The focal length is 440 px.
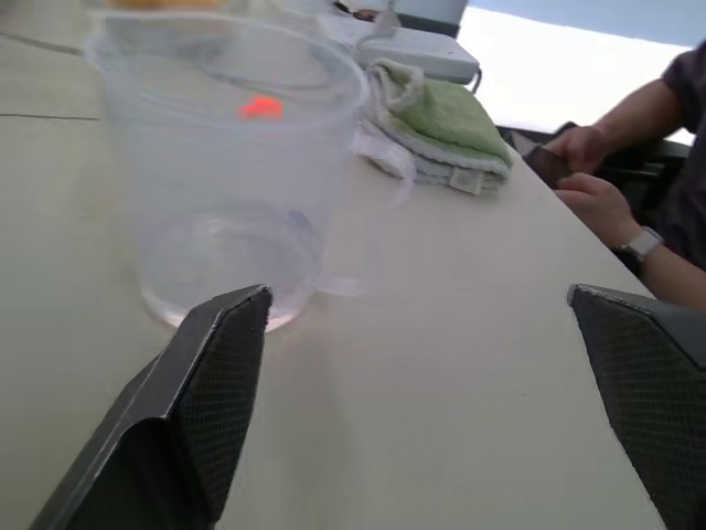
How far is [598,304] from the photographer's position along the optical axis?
8.8cm

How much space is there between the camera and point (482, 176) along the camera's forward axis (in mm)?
356

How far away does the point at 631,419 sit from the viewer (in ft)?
0.251

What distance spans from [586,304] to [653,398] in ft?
0.087

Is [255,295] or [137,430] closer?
[137,430]

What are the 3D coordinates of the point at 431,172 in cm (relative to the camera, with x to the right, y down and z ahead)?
(6.6, -7.3, 34.4)

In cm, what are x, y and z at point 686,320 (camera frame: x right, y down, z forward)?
(5.4, 0.9, 6.9)

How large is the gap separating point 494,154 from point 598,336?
0.945 ft

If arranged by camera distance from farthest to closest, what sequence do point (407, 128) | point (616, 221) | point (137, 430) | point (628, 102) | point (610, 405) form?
1. point (628, 102)
2. point (616, 221)
3. point (407, 128)
4. point (610, 405)
5. point (137, 430)

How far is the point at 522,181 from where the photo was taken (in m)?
0.391

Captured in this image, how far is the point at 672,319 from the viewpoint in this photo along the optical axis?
7.0 cm

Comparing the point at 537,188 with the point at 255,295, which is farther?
the point at 537,188

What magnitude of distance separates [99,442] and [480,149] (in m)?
0.346

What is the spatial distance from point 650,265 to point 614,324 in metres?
0.505

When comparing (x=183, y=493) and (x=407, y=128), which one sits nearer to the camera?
(x=183, y=493)

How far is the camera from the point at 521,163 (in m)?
0.421

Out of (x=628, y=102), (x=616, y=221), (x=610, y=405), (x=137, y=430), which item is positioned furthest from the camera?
(x=628, y=102)

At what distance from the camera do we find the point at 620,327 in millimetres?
80

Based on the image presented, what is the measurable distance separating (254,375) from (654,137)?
905 mm

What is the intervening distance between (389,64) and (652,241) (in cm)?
37.0

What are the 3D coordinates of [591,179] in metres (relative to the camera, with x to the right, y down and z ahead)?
(0.310, -0.109, 0.549)

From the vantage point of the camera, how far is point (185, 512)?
0.203ft

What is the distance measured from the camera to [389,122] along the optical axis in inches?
13.10
